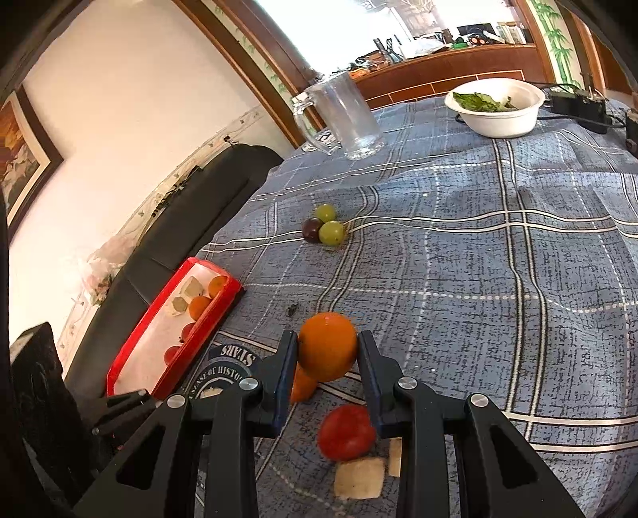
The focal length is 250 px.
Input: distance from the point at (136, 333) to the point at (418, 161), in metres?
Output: 0.541 metres.
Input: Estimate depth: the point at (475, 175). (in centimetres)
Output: 19.3 centimetres.
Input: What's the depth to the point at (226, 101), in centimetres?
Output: 124.5 centimetres.
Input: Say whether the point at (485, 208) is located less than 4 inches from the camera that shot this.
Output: Nope.
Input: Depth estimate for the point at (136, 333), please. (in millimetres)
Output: 343 millimetres.
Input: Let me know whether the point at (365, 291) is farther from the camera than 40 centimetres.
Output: Nope.
